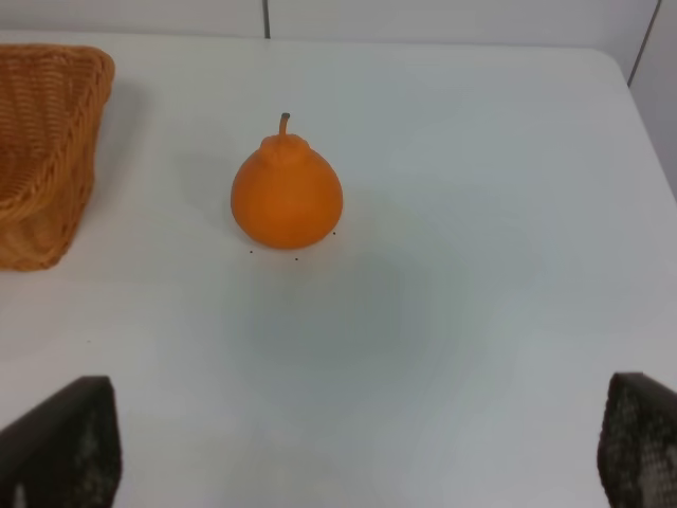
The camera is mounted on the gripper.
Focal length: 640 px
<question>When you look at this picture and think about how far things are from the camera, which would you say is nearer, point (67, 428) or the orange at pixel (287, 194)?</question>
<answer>Point (67, 428) is nearer.</answer>
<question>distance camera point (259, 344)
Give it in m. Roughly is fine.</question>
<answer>Roughly 0.44 meters from the viewpoint.</answer>
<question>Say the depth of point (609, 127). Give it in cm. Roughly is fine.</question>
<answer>It's 60 centimeters away.</answer>
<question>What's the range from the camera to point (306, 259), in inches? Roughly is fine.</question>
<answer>Point (306, 259) sits about 19 inches away.</answer>
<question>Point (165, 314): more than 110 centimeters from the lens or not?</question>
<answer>no</answer>
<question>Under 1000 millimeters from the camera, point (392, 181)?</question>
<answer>yes</answer>
